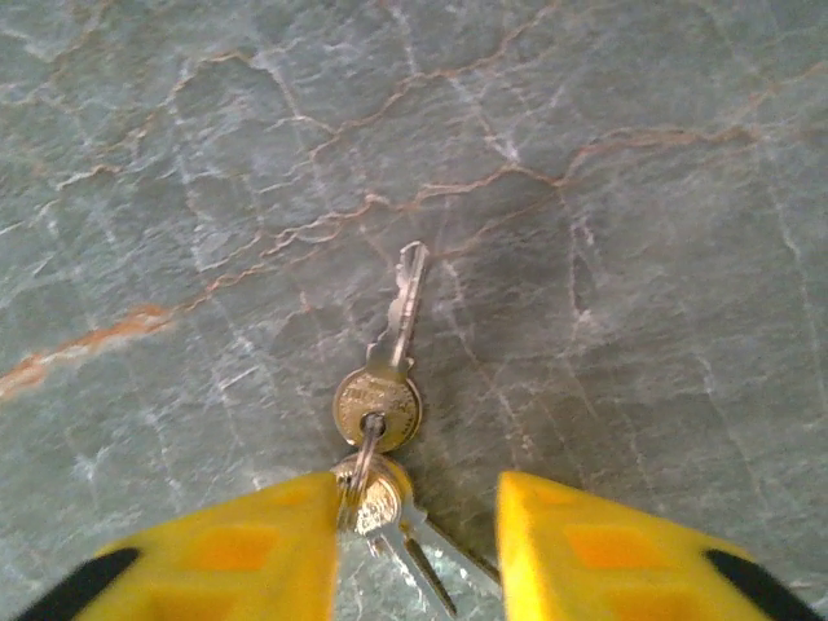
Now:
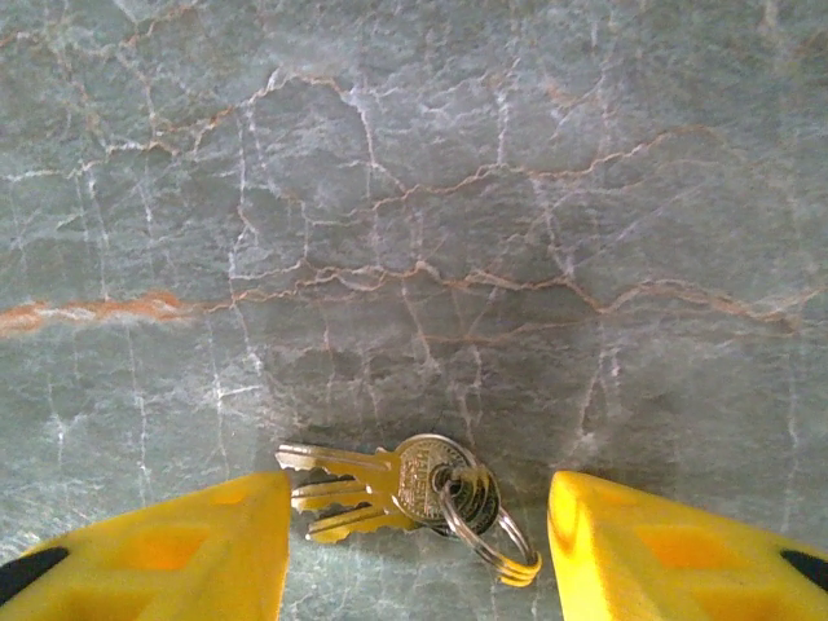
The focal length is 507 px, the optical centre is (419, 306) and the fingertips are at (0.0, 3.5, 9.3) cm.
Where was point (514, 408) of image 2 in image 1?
[503, 309]
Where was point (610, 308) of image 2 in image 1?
[565, 179]
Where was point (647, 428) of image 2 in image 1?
[641, 288]
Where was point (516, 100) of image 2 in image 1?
[412, 8]
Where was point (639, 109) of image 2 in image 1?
out of view
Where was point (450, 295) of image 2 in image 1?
[408, 218]
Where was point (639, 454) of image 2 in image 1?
[642, 316]
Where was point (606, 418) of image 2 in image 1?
[596, 290]
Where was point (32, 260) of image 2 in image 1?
[20, 314]
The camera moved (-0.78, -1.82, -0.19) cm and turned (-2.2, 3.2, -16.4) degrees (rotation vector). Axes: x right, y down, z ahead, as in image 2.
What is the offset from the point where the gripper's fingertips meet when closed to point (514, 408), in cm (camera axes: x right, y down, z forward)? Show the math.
Same point in image 1: (503, 309)
Lens distortion: small
Corrected for the turn = (503, 309) rotated by (2.2, -3.2, 16.4) degrees = (473, 309)
Shift in y = 309 - 408 = -99 px
Pixels from centre = 309 - 306 = 3 px
Depth = (focal length * move down - pixels from centre * move ahead) / shift = (507 * (-1.82) - 3 * (-0.19)) / (-99) = (-922.74 - (-0.57)) / (-99) = -922.17 / (-99) = 9.3 cm
Right of the camera = (x - centre x) * depth / focal length = (514 - 419) * 9.3 / 507 = 1.7 cm
Down from the camera = (y - centre y) * depth / focal length = (408 - 306) * 9.3 / 507 = 1.9 cm
From the fingertips = (right, down, depth) - fingertips = (1.7, 1.9, 9.3) - (0.0, 3.5, 9.3) = (1.7, -1.6, 0.0) cm
Between the fingers? maybe
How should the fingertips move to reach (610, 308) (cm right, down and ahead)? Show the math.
Same point in image 1: (565, 179)
Lens distortion: small
Corrected for the turn = (565, 179) rotated by (2.2, -3.2, 16.4) degrees = (569, 203)
Shift in y = 203 - 308 = -105 px
Pixels from centre = 203 - 306 = -103 px
Depth = (focal length * move down - pixels from centre * move ahead) / shift = (507 * (-1.82) - (-103) * (-0.19)) / (-105) = (-922.74 - 19.57) / (-105) = -942.31 / (-105) = 9.0 cm
Right of the camera = (x - centre x) * depth / focal length = (610 - 419) * 9.0 / 507 = 3.4 cm
Down from the camera = (y - centre y) * depth / focal length = (308 - 306) * 9.0 / 507 = 0.0 cm
From the fingertips = (right, down, depth) - fingertips = (3.4, 0.0, 9.0) - (0.0, 3.5, 9.3) = (3.4, -3.5, -0.3) cm
Between the fingers? no
